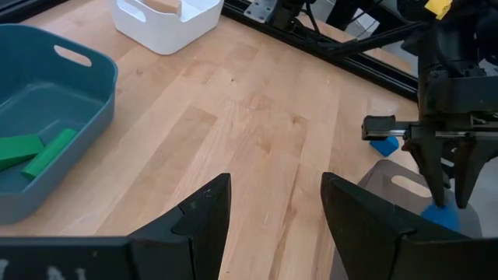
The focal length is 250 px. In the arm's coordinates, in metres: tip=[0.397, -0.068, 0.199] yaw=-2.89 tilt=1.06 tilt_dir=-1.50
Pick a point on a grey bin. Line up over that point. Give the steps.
Grey bin: at (405, 197)
Going straight down, the gripper lands at: (203, 277)
Offset right in the image ≈ 0.256 m
Offset up in the image ≈ 0.104 m
Image right, in the arm's axes = (cos(yaw), sin(yaw)) = (cos(-2.89), sin(-2.89)) = (-0.969, -0.249)
Image up, in the arm's axes = (-sin(yaw), cos(yaw)) = (0.249, -0.969)
Move = offset right × image right + offset up × image up = 0.256 × (-0.969, -0.249) + 0.104 × (0.249, -0.969) = (-0.222, -0.165) m
Goal = tip + move = (0.397, -0.068) + (-0.222, -0.165) = (0.175, -0.233) m
Distance to move = √((-0.222)² + (-0.165)²) = 0.277 m
Already lined up (within 0.02 m)? 0.277 ≥ 0.02, so no
